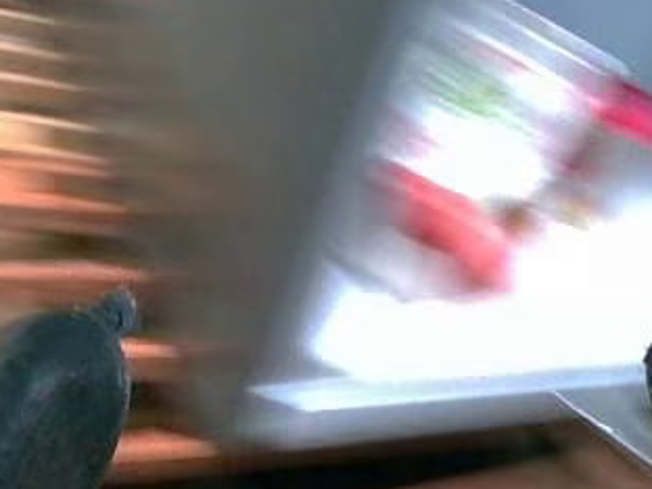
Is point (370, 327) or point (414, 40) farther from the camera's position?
point (370, 327)

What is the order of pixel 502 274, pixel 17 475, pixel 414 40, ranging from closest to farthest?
pixel 17 475 < pixel 414 40 < pixel 502 274

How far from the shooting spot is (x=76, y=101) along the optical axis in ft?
1.433

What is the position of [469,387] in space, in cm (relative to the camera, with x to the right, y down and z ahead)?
(5.7, 5.7, 33.5)

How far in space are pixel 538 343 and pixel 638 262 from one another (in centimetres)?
11.0

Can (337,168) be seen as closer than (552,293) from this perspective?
Yes

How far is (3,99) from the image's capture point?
1.499 feet

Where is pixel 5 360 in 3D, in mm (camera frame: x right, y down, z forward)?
(-29, 11, 78)

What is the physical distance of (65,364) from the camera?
0.081 meters

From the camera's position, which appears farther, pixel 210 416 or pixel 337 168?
pixel 210 416

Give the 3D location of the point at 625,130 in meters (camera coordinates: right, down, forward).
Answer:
(0.155, -0.059, 0.436)

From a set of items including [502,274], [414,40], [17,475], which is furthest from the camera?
[502,274]

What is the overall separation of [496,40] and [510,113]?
0.095 ft

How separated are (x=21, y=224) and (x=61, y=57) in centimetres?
12.9

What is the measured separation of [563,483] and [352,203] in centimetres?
19.2

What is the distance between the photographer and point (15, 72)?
0.473m

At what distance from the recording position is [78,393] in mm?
82

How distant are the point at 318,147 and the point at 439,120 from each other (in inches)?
3.95

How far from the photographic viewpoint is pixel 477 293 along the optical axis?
357mm

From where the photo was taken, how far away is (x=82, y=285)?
361 mm

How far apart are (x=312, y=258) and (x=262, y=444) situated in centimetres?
8.8

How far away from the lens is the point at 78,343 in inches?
3.37

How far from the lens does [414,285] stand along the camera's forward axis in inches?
13.54
